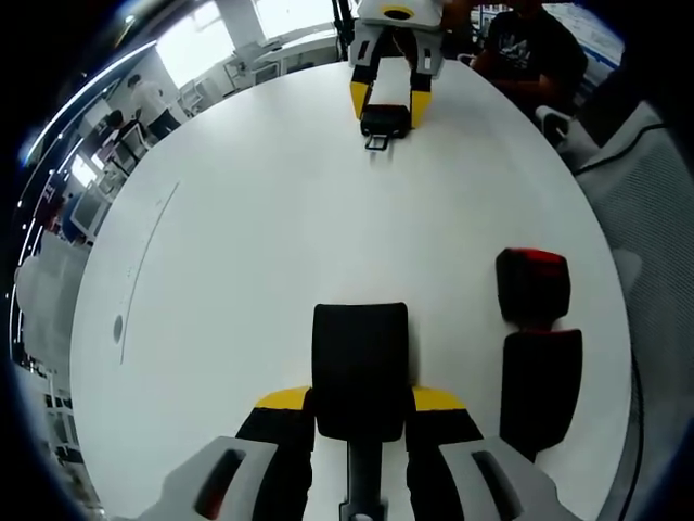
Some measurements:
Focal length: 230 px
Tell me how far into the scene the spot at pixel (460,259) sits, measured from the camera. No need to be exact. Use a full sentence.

Relative to the camera, the spot at pixel (460,259) sits at a depth of 15 centimeters.

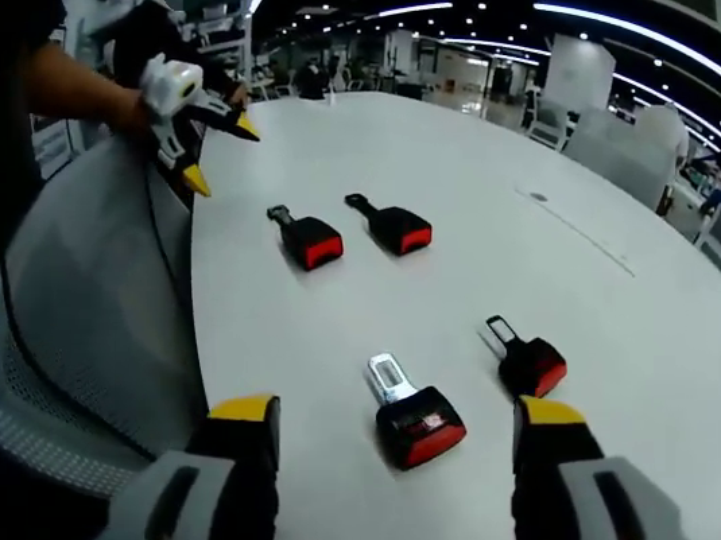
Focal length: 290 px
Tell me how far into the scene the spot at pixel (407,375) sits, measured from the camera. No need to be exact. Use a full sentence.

Relative to the camera, the spot at pixel (407,375) sits at a depth of 21 centimeters.

